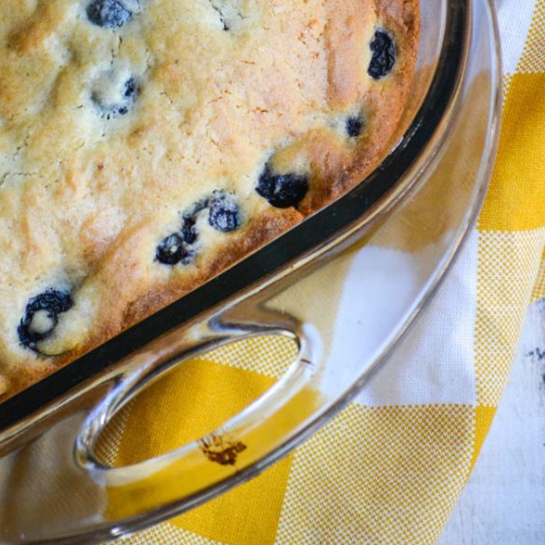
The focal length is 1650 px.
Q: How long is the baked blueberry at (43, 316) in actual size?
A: Around 1.7 cm.
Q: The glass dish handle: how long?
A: Around 6.8 cm.
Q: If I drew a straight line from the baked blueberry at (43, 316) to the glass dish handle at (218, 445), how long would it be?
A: Around 5.7 cm.
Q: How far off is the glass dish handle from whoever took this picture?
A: Around 42.2 cm.
